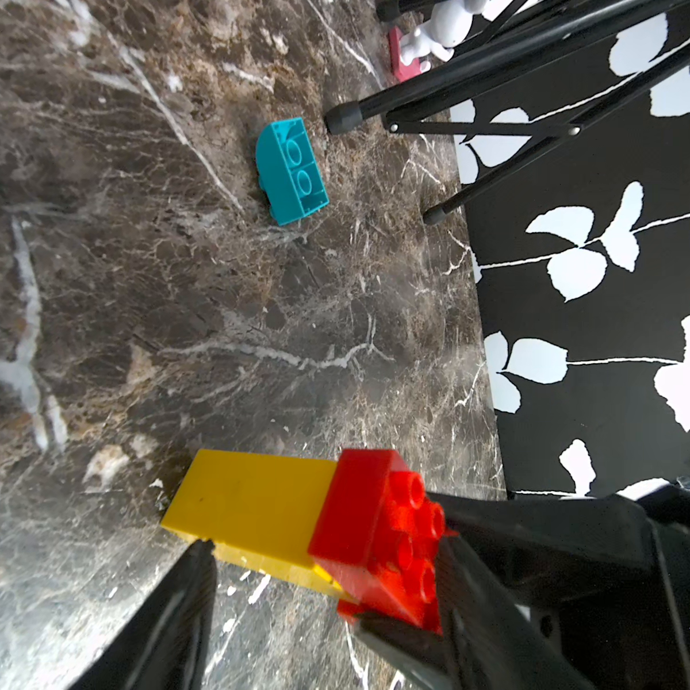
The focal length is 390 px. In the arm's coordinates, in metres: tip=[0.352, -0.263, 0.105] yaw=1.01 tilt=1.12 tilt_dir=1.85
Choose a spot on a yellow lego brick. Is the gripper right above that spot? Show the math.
Yellow lego brick: at (247, 501)
Going straight down, the gripper lands at: (130, 517)
Error right in the image ~ 0.016 m
Error up in the image ~ 0.007 m
Image right, in the arm's axes = (cos(yaw), sin(yaw)) = (cos(1.01), sin(1.01)) = (0.532, 0.847)
Image up, in the arm's axes = (-sin(yaw), cos(yaw)) = (-0.847, 0.532)
Move = error right * image right + error up * image up = 0.016 * (0.532, 0.847) + 0.007 * (-0.847, 0.532) = (0.003, 0.017) m
New position = tip + move = (0.352, -0.263) + (0.003, 0.017) = (0.355, -0.246) m
Length of the move = sqrt(0.003**2 + 0.017**2) = 0.017 m
Lined up (within 0.02 m)? 0.017 < 0.02, so yes
